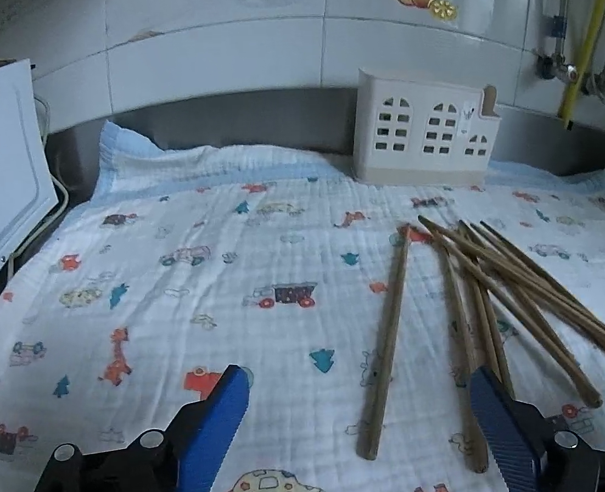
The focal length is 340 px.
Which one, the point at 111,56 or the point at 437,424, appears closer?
the point at 437,424

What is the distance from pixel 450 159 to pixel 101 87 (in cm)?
53.2

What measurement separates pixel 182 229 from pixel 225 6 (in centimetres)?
31.8

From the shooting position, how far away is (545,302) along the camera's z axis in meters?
0.231

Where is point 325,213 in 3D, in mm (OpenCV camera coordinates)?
(24, -34, 360)

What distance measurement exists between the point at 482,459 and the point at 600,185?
57.2 cm

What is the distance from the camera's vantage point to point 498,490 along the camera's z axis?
119 millimetres

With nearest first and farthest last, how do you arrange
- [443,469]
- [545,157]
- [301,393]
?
[443,469]
[301,393]
[545,157]

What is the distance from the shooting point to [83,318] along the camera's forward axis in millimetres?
243

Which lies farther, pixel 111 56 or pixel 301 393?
pixel 111 56

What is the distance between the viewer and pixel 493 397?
80 mm

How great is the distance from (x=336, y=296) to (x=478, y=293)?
0.115 metres

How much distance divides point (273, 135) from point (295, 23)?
17.0cm

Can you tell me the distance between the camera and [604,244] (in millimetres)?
305

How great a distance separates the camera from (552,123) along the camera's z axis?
456 mm

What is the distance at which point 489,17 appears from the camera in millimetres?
384

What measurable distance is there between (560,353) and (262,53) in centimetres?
49.3

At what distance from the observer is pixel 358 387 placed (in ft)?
0.613

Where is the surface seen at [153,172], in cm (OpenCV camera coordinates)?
(-21.9, -11.0, 45.3)

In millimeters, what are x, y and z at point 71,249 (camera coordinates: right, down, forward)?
(-277, -5, 334)

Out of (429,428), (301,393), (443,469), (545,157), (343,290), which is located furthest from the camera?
(545,157)

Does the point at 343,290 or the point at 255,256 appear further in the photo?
the point at 255,256

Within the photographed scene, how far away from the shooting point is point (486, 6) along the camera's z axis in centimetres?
37.3
